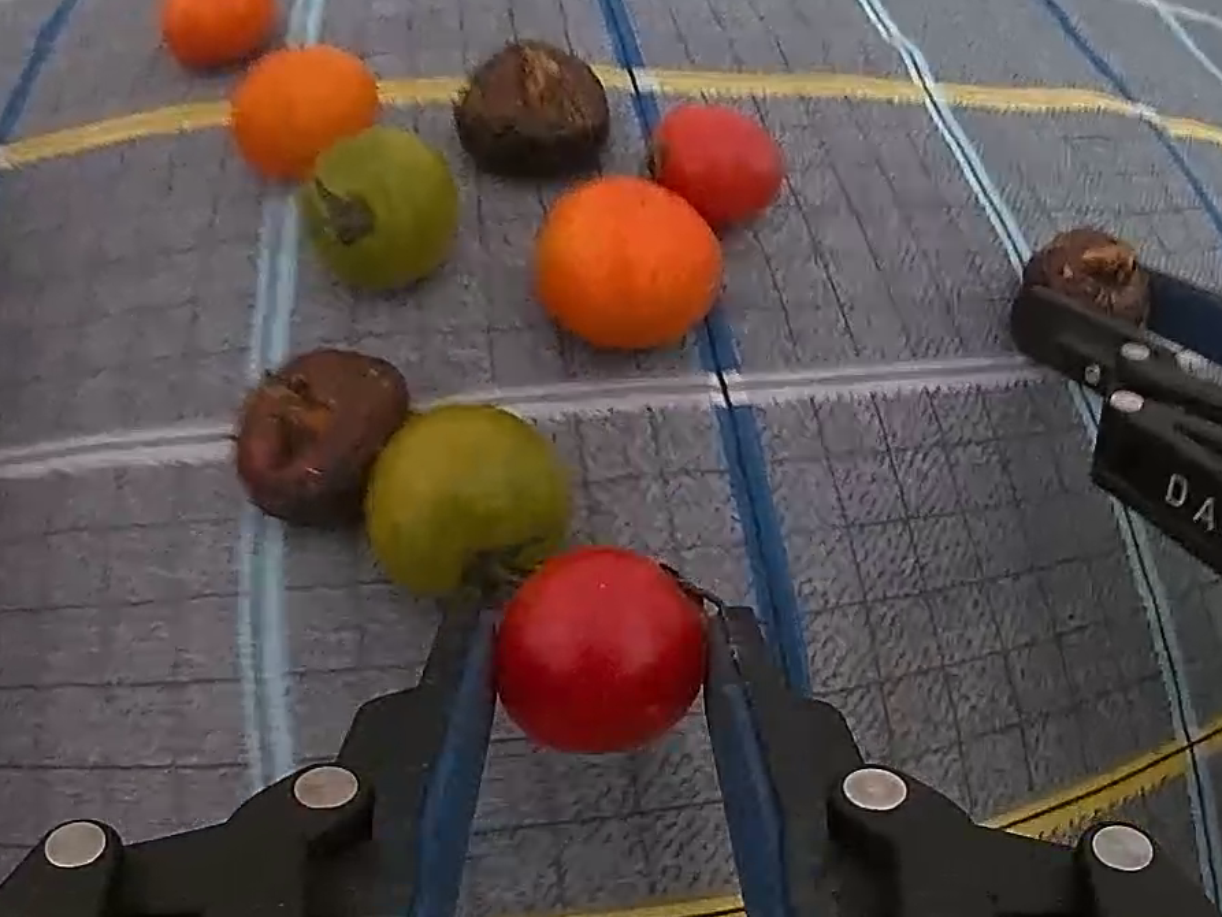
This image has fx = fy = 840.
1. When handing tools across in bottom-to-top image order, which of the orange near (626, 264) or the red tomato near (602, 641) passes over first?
the red tomato
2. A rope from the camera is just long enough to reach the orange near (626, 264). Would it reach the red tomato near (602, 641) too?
yes
